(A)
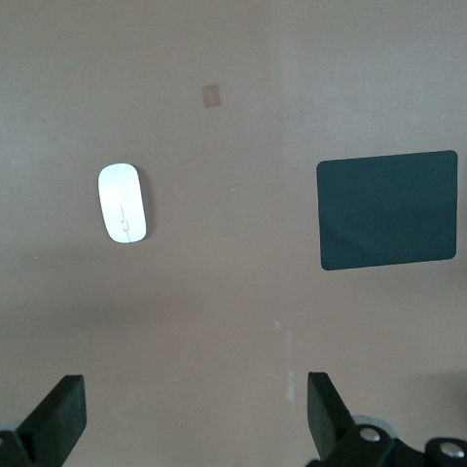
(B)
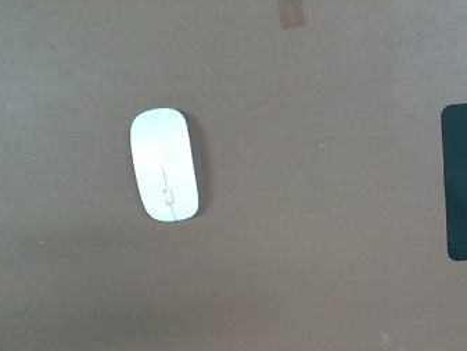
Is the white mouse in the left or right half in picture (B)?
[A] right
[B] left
B
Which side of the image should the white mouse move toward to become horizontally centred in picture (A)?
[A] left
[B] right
B
